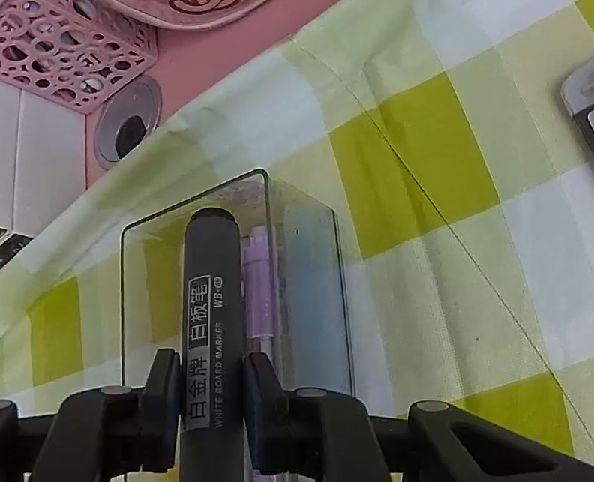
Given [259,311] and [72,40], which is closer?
[259,311]

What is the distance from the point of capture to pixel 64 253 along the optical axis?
275mm

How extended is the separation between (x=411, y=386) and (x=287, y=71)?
0.130 metres

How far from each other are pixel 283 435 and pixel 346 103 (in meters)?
0.154

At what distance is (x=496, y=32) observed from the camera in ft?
0.615

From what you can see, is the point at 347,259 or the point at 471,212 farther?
the point at 347,259

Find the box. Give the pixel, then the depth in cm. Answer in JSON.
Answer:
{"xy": [151, 255], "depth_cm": 26.8}

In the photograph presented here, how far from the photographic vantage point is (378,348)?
0.192 metres

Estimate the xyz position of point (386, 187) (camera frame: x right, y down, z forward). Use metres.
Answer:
(0.033, -0.020, 0.204)

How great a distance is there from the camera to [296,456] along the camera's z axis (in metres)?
0.097

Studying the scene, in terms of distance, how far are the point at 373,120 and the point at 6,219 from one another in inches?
7.54

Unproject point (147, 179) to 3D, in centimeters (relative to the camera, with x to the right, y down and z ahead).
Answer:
(-6.9, -2.9, 25.2)

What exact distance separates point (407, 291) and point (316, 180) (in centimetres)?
6.1

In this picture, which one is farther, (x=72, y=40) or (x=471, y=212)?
(x=72, y=40)

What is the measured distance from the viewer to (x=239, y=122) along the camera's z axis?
0.771 ft

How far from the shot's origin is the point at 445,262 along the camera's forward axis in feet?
0.606

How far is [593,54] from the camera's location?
0.165 meters

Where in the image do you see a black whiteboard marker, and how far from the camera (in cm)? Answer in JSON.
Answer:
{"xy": [212, 307], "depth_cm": 14.2}

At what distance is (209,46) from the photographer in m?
0.281
